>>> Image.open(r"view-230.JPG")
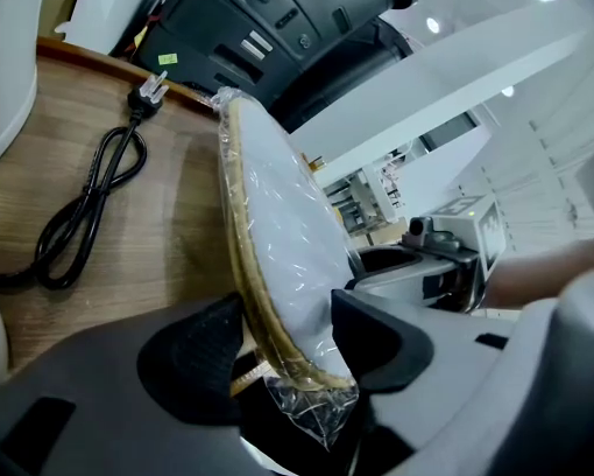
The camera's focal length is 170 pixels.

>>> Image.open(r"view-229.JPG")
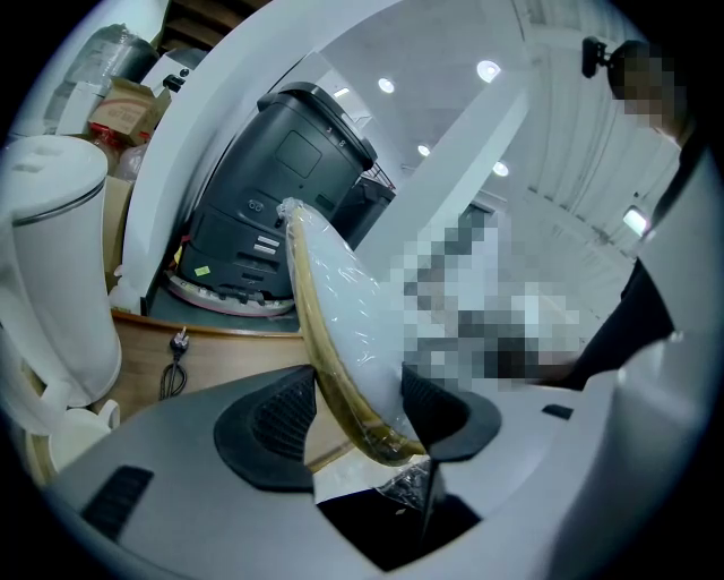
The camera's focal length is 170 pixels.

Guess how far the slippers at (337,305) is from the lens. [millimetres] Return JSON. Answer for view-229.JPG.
{"answer_mm": 98}
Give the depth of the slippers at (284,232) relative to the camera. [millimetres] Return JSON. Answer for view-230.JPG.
{"answer_mm": 108}
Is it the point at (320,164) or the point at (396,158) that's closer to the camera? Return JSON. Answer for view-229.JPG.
{"answer": "point at (320,164)"}
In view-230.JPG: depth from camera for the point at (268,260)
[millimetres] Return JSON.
{"answer_mm": 101}
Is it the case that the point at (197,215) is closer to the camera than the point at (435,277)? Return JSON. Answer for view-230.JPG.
{"answer": false}
